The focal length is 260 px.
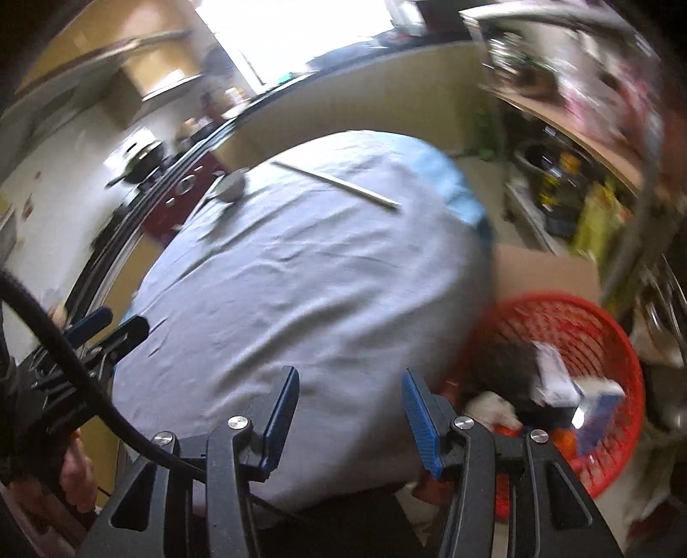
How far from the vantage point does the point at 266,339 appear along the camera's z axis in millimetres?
294

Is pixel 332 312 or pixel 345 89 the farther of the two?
pixel 345 89

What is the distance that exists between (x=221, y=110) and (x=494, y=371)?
2159 millimetres

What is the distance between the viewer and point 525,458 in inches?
2.31

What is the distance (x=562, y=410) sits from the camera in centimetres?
19.6

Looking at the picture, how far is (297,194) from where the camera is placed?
47.4 centimetres

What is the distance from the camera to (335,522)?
0.699ft

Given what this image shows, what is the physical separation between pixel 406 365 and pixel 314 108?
4.779 ft

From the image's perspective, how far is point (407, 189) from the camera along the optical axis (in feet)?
1.08

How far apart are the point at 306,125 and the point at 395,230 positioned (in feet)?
4.31

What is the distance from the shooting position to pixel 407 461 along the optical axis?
0.732 ft

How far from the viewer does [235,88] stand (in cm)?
128.2

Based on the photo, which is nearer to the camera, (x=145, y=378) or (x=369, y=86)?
(x=145, y=378)

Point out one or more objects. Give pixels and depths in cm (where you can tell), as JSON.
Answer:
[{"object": "round table", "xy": [300, 274], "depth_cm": 33.4}, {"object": "red mesh trash basket", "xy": [600, 343]}, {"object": "cardboard sheet", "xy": [545, 271], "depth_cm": 36.0}]

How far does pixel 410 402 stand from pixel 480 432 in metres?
0.04

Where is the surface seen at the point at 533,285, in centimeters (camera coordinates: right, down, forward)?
(30.7, -2.8, 35.9)

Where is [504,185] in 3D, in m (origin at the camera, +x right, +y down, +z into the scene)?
(0.627, -0.471, 0.847)

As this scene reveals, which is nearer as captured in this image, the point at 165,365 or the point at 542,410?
the point at 542,410
